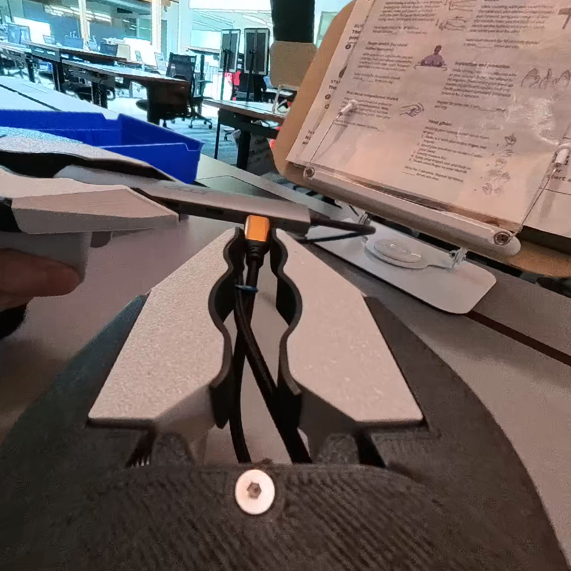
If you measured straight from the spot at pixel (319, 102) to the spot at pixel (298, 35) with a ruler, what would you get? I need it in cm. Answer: roughly 170.2 cm
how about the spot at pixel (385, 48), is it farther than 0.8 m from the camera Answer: Nope.
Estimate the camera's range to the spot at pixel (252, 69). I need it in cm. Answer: 256.2 cm.
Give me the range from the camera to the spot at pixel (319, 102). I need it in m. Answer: It's about 0.383 m away.
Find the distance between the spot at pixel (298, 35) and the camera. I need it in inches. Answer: Close to 65.5 in.
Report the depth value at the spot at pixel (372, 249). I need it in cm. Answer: Maybe 46.5 cm.
